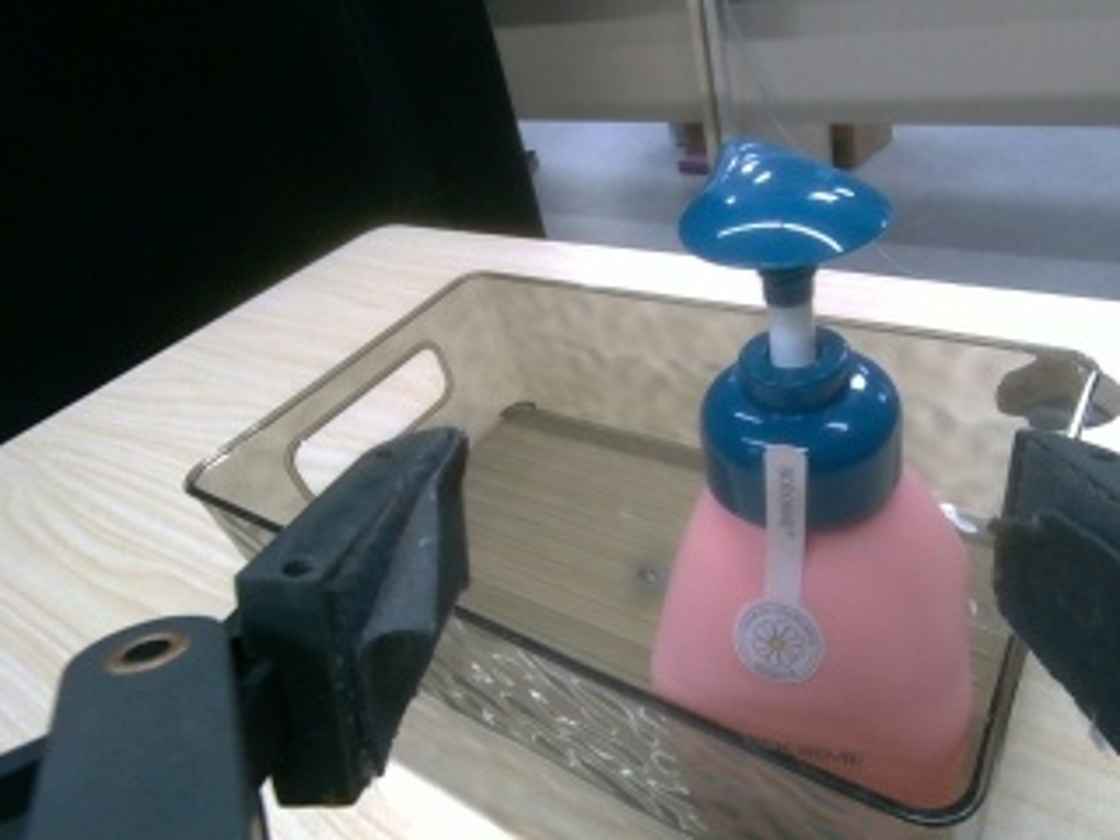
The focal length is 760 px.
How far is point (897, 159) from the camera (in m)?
2.135
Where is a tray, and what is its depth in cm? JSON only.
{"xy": [565, 369], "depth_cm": 35.8}
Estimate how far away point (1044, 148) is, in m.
2.011
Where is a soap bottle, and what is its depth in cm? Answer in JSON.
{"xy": [813, 631], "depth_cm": 14.2}
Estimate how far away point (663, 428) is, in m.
0.350
